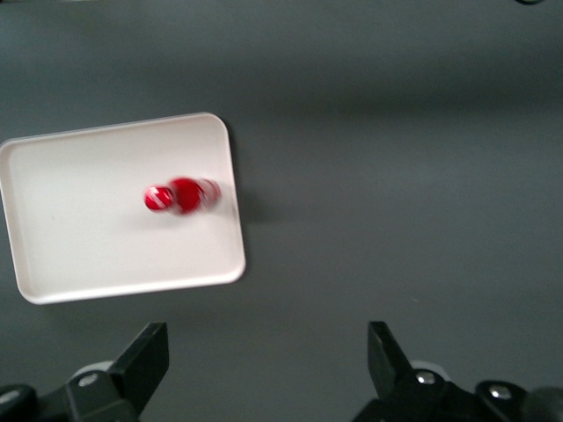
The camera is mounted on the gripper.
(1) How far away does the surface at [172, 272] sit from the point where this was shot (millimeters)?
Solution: ~548 millimeters
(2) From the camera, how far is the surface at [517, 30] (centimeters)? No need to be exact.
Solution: ~52 centimeters
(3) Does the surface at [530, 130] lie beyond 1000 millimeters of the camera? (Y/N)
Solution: N
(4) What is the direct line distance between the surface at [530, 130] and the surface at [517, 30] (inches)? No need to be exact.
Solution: ~6 inches
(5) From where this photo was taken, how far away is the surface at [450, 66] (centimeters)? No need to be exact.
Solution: ~52 centimeters
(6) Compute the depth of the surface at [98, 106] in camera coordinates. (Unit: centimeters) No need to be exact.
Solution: ~53 centimeters
